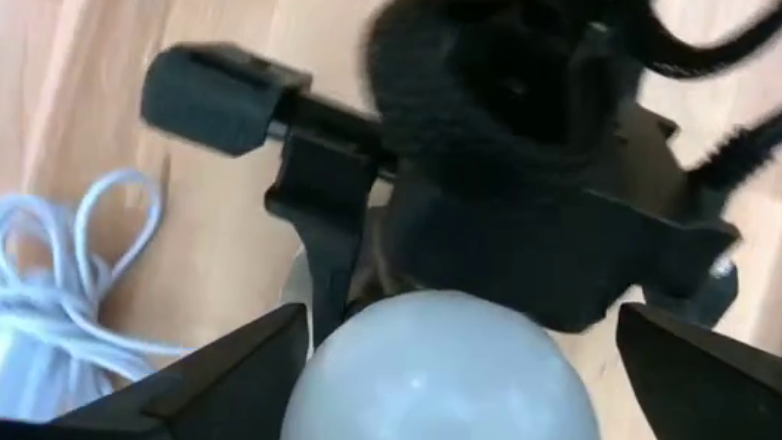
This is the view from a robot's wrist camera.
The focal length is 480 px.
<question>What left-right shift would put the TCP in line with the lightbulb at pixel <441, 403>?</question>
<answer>Left by 0.008 m.</answer>
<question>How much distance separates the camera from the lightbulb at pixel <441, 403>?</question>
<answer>0.072 m.</answer>
